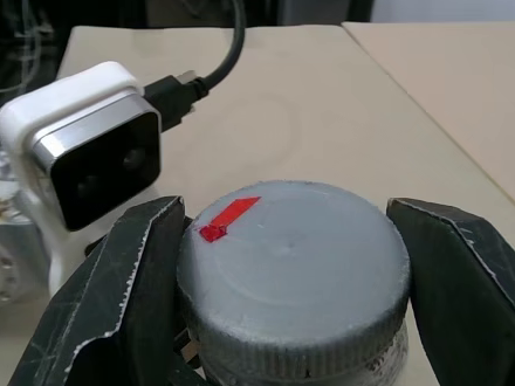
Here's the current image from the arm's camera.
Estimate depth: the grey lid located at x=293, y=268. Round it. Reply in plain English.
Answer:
The grey lid located at x=293, y=268 is at a depth of 8cm.
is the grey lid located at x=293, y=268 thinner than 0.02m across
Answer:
No.
